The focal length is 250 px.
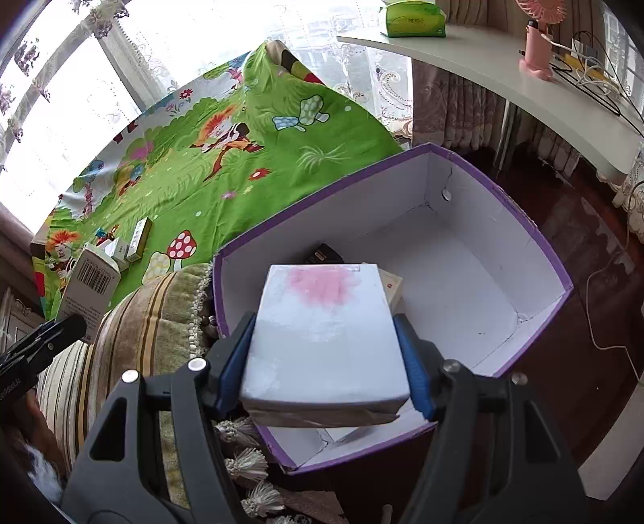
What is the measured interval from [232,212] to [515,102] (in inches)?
14.68

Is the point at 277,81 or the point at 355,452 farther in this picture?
the point at 277,81

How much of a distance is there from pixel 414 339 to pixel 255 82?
1.767ft

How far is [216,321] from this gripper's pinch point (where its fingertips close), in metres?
0.141

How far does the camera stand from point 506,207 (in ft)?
0.680

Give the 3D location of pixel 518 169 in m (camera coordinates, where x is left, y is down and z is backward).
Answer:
(-1.018, -0.429, -0.970)

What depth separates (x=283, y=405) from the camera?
7.4 cm

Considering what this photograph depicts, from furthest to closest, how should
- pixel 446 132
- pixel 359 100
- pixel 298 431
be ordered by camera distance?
pixel 446 132, pixel 359 100, pixel 298 431

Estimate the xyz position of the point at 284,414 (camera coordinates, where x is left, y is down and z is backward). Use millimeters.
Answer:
(16, 61, -78)

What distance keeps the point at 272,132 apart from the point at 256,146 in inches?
1.85

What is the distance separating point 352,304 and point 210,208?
0.279 m

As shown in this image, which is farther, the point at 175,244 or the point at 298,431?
the point at 175,244

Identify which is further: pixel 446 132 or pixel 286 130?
pixel 446 132

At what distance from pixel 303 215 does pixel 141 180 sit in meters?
0.522

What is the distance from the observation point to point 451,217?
1.033 feet

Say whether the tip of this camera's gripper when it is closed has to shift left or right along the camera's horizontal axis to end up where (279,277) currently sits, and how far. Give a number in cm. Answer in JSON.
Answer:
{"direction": "left", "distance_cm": 2.6}

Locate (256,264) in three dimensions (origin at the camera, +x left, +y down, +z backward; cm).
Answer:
(8.5, 1.7, -29.7)

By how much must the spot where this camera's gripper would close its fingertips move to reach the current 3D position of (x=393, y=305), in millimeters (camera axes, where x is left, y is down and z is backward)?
(-70, 21, -122)

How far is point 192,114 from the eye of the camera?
1.689 ft

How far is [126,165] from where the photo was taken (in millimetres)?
512

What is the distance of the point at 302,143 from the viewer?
0.312 m

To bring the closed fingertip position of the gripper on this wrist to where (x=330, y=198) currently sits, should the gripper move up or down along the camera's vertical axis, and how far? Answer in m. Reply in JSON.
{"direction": "up", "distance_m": 0.095}

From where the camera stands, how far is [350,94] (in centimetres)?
71.3

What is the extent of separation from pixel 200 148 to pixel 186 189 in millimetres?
146

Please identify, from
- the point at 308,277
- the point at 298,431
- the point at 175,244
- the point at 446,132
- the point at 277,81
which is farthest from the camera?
the point at 446,132

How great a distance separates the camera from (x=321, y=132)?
33.4 centimetres

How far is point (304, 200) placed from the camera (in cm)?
26.5
